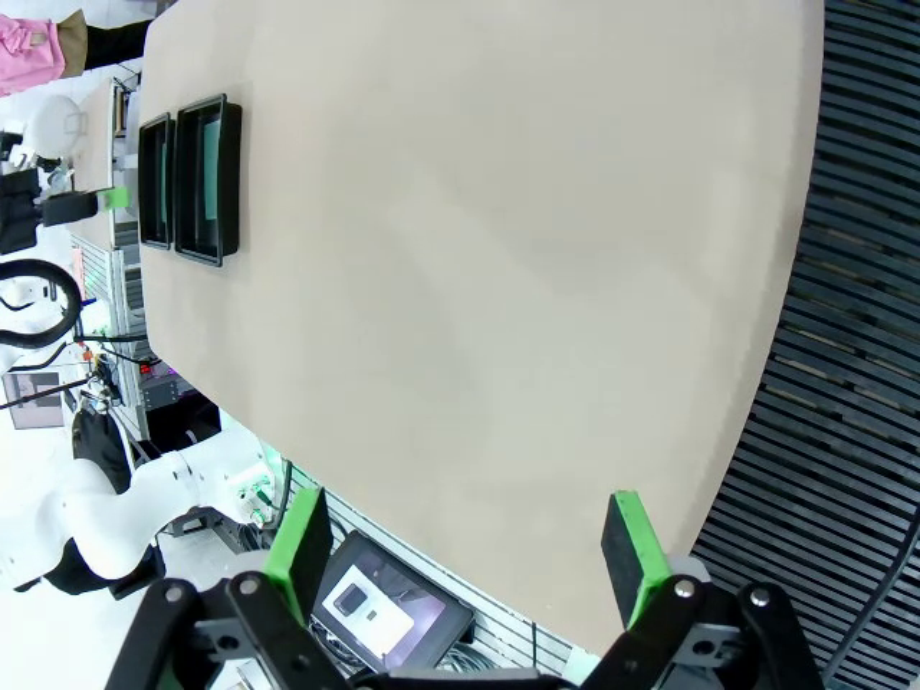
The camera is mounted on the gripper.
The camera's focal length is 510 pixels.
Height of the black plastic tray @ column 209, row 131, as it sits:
2.6 centimetres
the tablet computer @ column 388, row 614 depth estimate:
66.0 centimetres
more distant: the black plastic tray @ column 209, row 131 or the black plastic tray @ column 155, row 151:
The black plastic tray @ column 155, row 151
